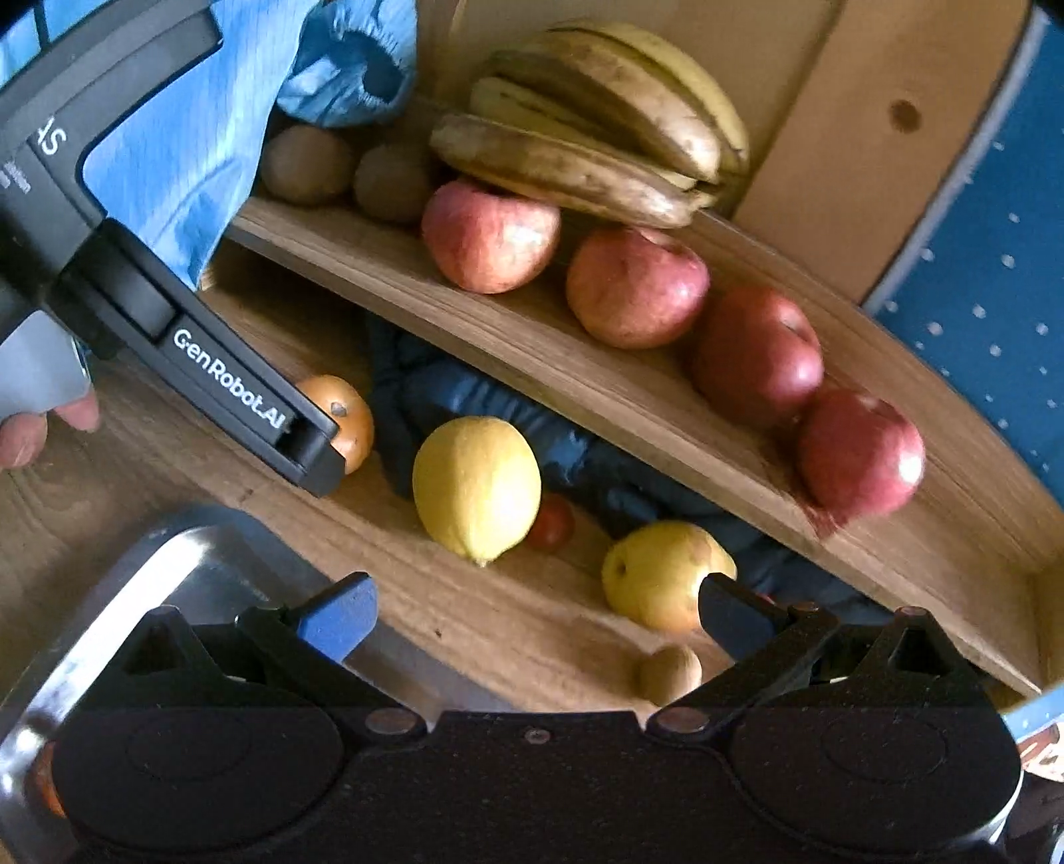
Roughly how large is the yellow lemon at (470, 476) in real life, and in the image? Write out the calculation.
Actual size ≈ 5.8 cm
Endpoints: (438, 428), (515, 545)
Apparent size = sqrt((515 - 438)^2 + (545 - 428)^2) = 140 px
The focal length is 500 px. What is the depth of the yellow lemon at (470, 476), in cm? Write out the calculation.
Depth = focal length * actual size / apparent size = 500 * 5.8 / 140 = 20.7 cm
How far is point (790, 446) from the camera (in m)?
0.234
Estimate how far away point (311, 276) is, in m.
0.225
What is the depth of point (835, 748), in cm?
4.5
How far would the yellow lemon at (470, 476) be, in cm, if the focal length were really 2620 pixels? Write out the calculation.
Depth = focal length * actual size / apparent size = 2620 * 5.8 / 140 = 108.5 cm
